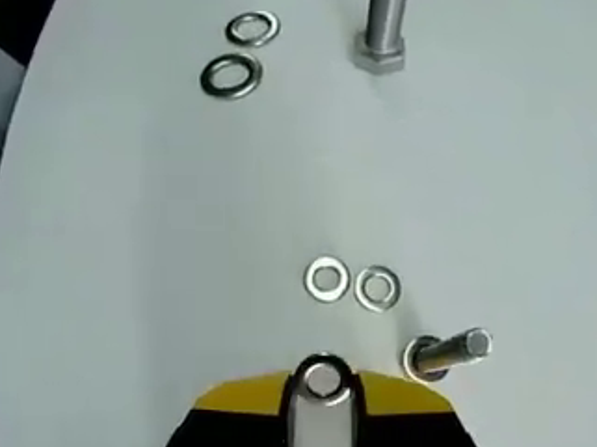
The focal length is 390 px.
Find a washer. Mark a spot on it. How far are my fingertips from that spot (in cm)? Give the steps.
Where the fingertips would meet: at (345, 360), depth ~ 12.8 cm
Washer: at (378, 270), depth ~ 16.4 cm
Forward = object depth - fingertip depth = 16.4 - 12.8 = 3.6 cm
Right of the fingertips ~ 1.7 cm
Down from the fingertips ~ -2.5 cm
Straight-line distance = sqrt(forward**2 + right**2 + down**2) = sqrt(3.6**2 + 1.7**2 + (-2.5)**2) = 4.7 cm
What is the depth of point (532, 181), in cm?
18.4
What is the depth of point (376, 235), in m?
0.171
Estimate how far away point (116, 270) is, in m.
0.163
